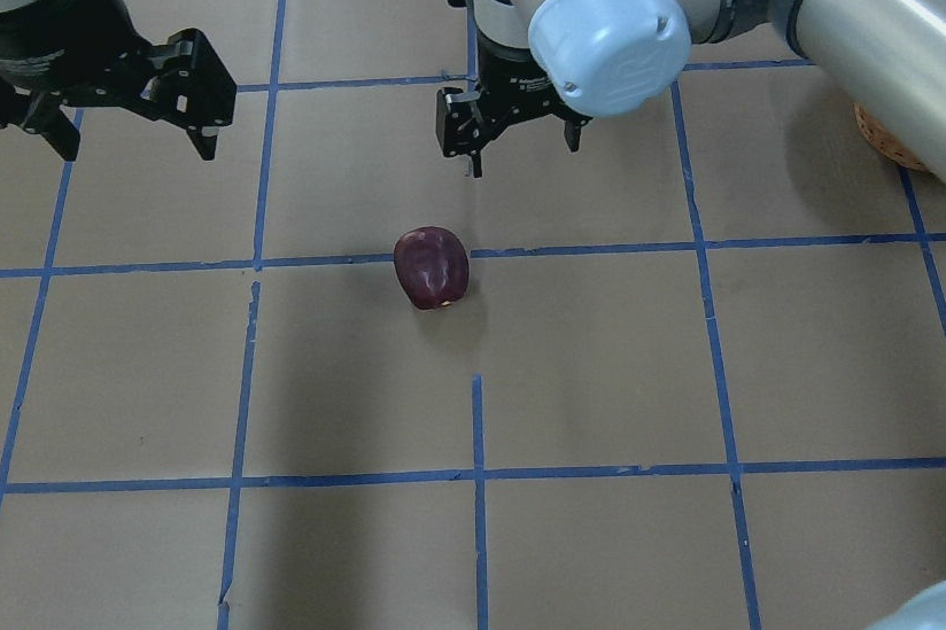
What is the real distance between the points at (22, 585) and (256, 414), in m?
0.27
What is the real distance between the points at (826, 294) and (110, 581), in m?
0.77
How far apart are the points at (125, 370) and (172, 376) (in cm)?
5.5
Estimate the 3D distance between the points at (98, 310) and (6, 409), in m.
0.13
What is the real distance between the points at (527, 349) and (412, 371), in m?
0.12
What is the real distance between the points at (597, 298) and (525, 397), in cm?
13.4
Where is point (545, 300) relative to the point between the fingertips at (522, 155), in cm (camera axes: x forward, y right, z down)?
12.5, 3.5, 13.8
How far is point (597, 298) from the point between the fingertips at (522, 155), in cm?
20.4
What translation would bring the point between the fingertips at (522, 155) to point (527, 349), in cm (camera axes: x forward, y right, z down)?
10.1, 1.3, 18.8
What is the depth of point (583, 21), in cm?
40.9
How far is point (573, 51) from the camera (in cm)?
41.2
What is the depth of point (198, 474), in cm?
80.1
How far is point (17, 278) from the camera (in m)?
0.90
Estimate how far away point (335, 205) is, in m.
0.92
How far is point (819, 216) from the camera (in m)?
0.87
